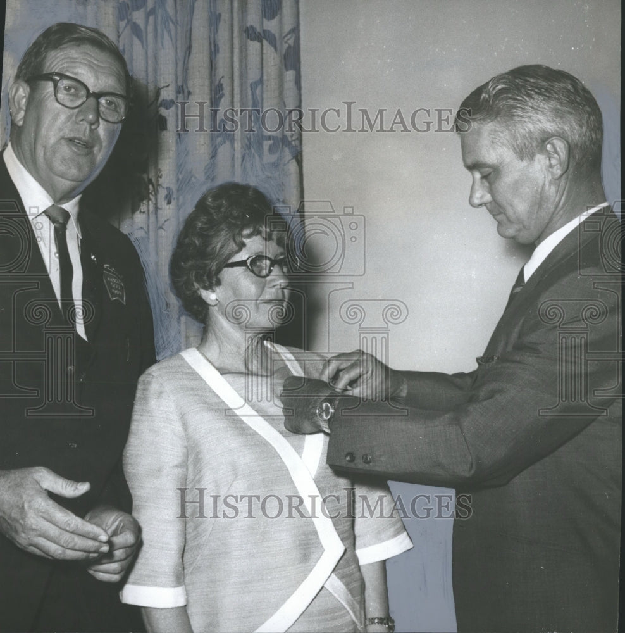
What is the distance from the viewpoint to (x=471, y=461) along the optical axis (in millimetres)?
2219

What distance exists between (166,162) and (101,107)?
0.89ft

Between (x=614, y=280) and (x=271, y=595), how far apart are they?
1.47m

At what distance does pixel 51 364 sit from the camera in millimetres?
2357

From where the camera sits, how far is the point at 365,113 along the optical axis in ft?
8.25

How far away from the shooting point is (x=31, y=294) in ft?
7.79

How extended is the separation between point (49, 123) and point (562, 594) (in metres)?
2.22

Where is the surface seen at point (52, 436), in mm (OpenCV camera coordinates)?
(-820, 378, 2316)

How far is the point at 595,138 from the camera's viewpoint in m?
2.45

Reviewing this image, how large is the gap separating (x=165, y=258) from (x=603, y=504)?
5.36 ft

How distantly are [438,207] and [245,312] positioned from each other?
744 millimetres

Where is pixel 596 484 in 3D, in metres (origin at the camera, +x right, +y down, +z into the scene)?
(0.91, 0.54, 2.36)

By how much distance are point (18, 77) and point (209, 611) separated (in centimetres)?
183

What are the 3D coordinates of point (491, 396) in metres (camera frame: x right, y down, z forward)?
(0.55, 0.25, 2.26)

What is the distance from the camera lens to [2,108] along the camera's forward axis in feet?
8.02

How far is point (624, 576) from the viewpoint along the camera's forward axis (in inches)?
96.1

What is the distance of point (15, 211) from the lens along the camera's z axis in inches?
94.7

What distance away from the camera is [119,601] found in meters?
2.25
